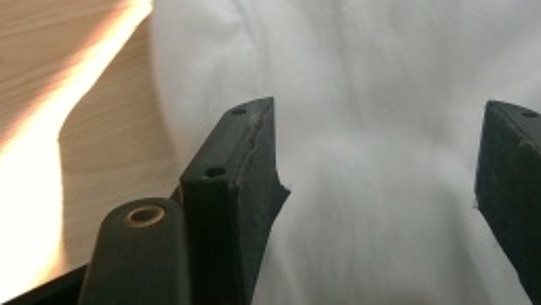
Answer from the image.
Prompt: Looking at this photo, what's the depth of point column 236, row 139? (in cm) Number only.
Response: 8.9

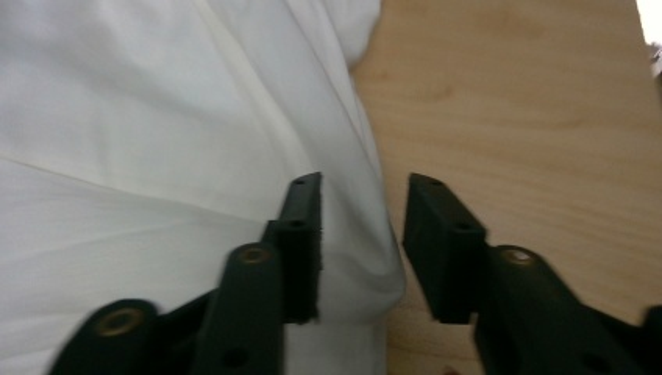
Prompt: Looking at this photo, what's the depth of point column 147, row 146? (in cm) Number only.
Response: 14.0

